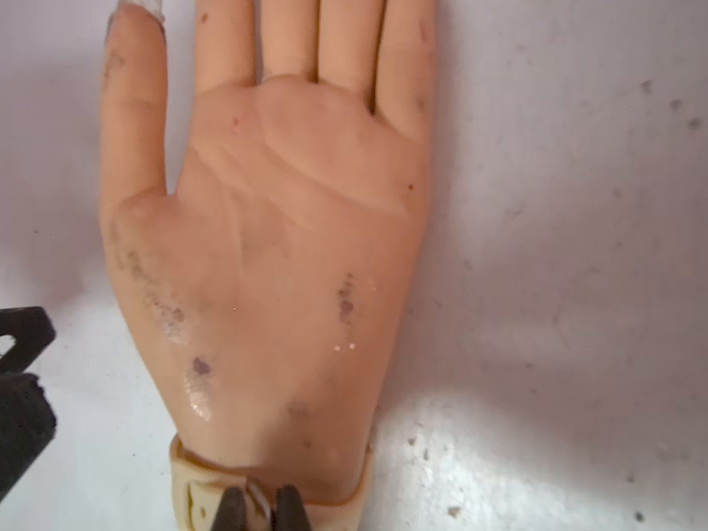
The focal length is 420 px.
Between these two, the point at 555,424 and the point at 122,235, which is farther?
the point at 555,424

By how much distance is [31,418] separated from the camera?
0.092 metres

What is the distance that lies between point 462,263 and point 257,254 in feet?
0.184

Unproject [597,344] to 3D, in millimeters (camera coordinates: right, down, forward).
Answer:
(56, 18, 114)

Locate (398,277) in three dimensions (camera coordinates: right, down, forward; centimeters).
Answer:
(1.0, 0.3, 10.9)

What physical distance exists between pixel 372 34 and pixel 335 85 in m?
0.016

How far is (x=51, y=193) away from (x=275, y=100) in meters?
0.150

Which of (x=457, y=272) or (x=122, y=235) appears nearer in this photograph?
(x=122, y=235)

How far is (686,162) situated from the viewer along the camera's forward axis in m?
0.105

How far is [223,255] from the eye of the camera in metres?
0.101

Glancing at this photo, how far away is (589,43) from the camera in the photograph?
0.108m

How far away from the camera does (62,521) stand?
20.5cm

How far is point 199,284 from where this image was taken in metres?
0.099

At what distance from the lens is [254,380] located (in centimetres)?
10.1

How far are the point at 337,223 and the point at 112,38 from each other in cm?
7.5

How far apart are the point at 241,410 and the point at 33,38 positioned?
0.203 m

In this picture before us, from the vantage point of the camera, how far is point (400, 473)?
135 millimetres

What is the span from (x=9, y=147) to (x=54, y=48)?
60 millimetres

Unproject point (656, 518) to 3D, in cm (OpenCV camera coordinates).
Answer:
(6.9, 5.6, 11.4)

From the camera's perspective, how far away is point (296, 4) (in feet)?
0.369
